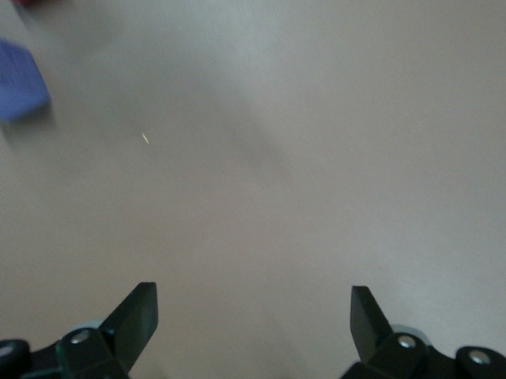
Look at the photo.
**Question:** Should a hand pushing the blue block @ x=23, y=89 toward the gripper rest on its left side, camera's view?
**Answer:** Yes

**Question:** From the wrist camera's view, on which side of the gripper, right or left, could another object sit without sharing the blue block @ x=23, y=89's side?
**Answer:** Right

